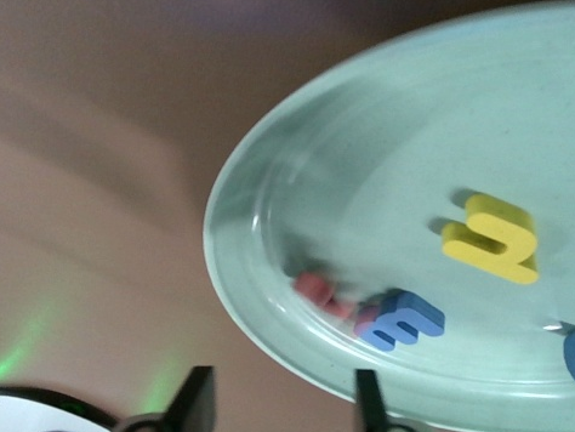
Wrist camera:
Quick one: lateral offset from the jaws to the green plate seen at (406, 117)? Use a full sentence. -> Measured sideways from the fingers, the position of the green plate seen at (406, 117) is 3.5 cm right.
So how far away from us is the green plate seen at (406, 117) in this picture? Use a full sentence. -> From where the picture was taken, the green plate seen at (406, 117) is about 12.5 cm away.
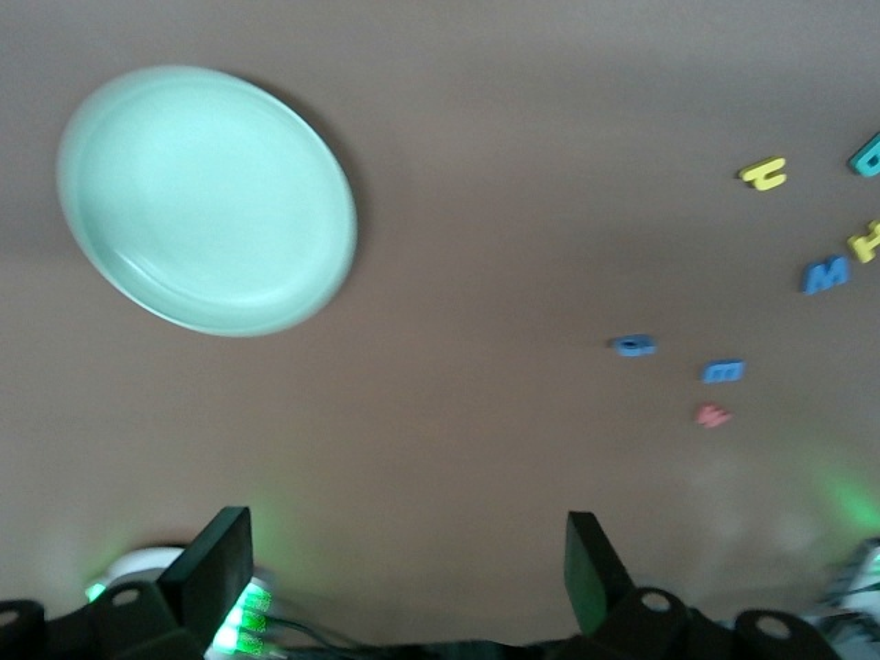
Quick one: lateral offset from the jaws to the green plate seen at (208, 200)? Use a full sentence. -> Measured sideways from the fingers, the position of the green plate seen at (208, 200) is 16.9 cm left.
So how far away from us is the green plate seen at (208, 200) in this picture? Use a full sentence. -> From where the picture was taken, the green plate seen at (208, 200) is about 40.1 cm away.
